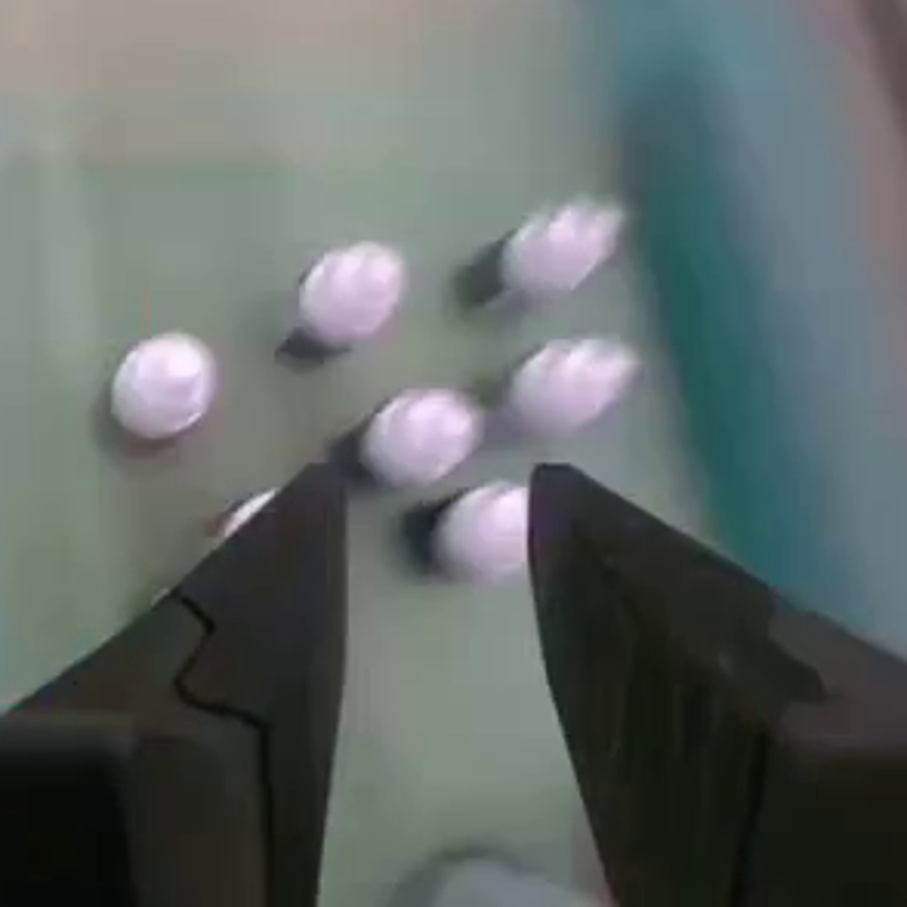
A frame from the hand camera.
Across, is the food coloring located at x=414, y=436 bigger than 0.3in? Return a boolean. True
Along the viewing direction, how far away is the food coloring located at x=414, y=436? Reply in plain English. Looking through the camera, the food coloring located at x=414, y=436 is about 7.6in away.
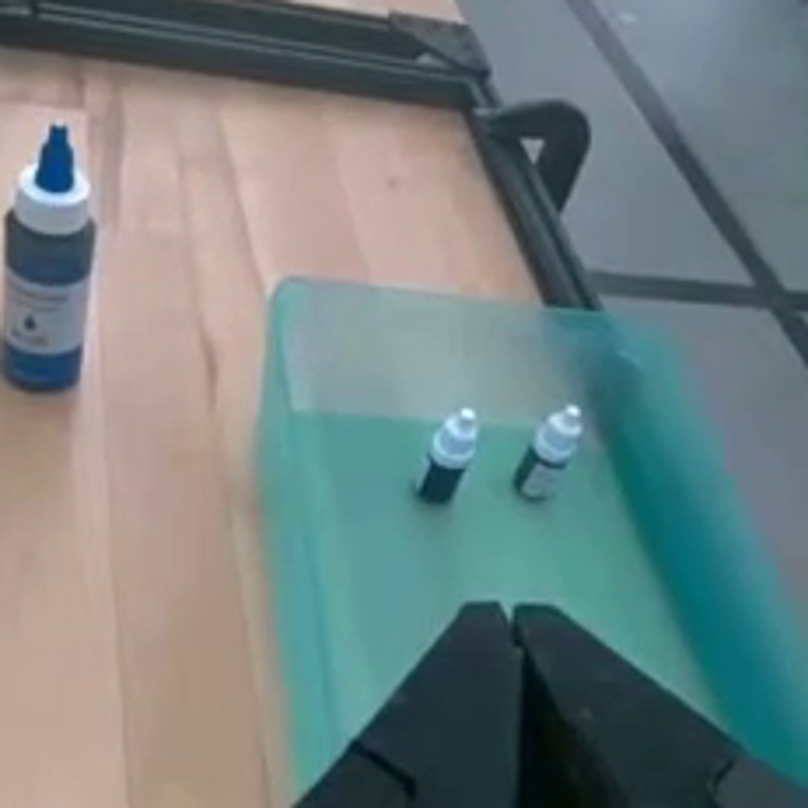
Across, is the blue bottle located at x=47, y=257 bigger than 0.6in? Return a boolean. True
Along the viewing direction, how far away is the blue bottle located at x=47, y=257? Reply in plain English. Looking through the camera, the blue bottle located at x=47, y=257 is about 17.1in away.
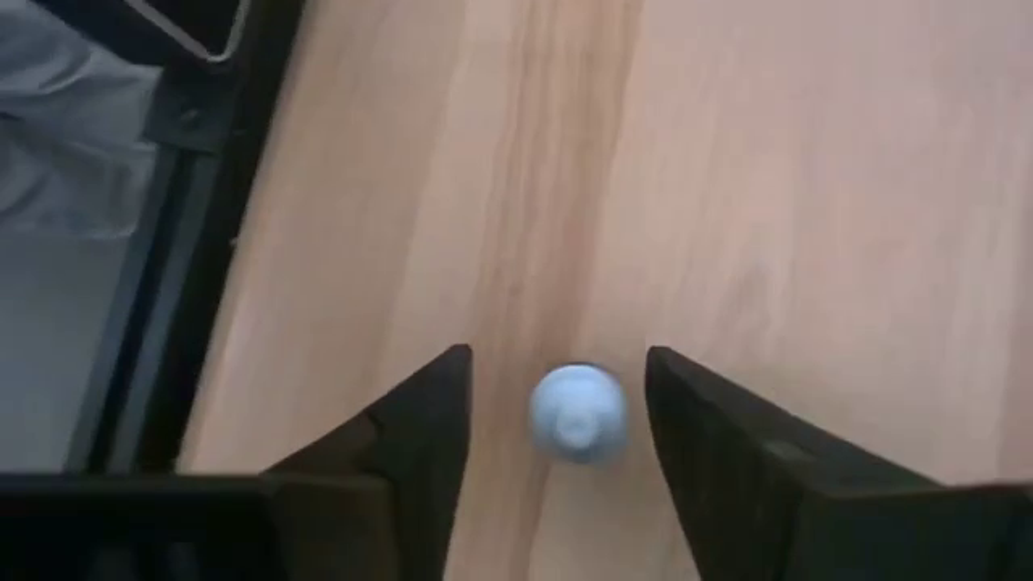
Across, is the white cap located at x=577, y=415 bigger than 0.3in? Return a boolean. True
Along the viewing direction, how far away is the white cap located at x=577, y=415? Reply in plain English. Looking through the camera, the white cap located at x=577, y=415 is about 3.6in away.
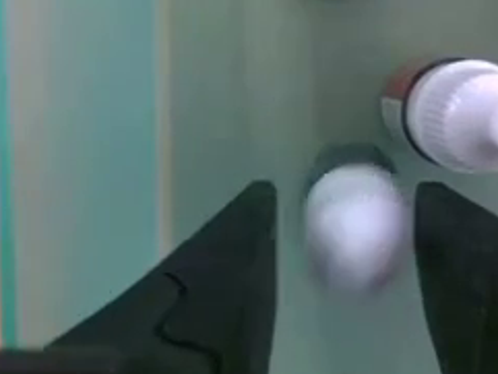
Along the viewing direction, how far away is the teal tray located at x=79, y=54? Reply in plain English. Looking through the camera, the teal tray located at x=79, y=54 is about 5.1in away.
